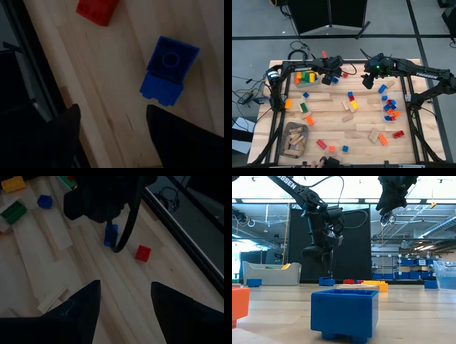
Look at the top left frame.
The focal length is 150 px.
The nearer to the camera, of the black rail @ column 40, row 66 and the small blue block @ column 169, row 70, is the small blue block.
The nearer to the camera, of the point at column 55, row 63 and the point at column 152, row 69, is the point at column 152, row 69.
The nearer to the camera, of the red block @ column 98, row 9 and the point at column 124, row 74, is the red block @ column 98, row 9.
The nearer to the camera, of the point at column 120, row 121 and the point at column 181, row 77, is the point at column 181, row 77.
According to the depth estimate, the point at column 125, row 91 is 18.0 centimetres from the camera.
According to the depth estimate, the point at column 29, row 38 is 20.3 centimetres from the camera.
